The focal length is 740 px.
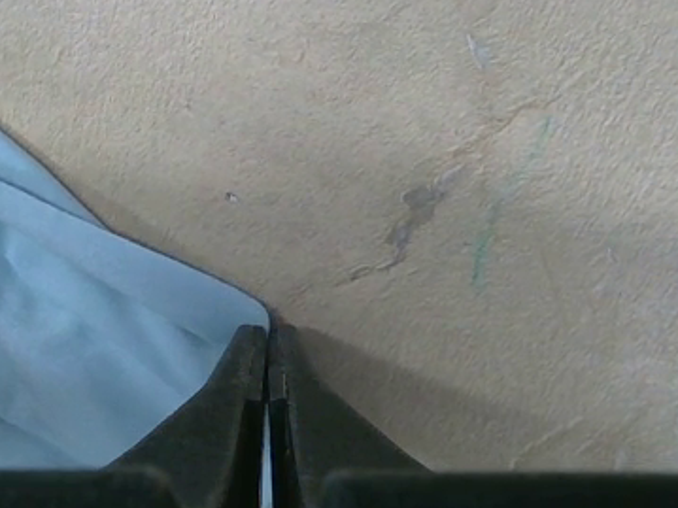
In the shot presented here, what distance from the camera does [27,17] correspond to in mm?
141

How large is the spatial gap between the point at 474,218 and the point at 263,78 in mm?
46

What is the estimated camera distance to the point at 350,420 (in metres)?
0.096

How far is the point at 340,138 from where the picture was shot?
0.137 meters

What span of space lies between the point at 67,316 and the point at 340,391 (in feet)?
0.203

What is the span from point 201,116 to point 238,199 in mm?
17

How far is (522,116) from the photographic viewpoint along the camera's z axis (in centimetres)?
13.0

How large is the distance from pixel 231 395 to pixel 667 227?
3.16 inches

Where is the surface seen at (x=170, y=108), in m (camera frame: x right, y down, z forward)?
(-0.033, -0.028, 0.141)

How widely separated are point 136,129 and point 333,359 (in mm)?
61

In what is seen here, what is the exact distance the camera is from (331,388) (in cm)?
15.4

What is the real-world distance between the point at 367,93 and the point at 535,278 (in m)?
0.045

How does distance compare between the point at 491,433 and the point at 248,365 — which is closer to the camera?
the point at 248,365

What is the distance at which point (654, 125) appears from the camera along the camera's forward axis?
0.416ft

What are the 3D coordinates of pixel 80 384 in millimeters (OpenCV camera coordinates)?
(-58, 29, 162)

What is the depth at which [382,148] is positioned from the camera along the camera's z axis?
0.136 metres

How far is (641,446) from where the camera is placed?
0.145m

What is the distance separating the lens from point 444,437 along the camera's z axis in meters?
0.152

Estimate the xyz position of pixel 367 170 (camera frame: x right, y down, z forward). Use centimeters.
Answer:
(0.5, -1.5, 13.8)

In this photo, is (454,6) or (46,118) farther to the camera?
(46,118)

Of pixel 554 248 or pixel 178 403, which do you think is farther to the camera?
pixel 178 403
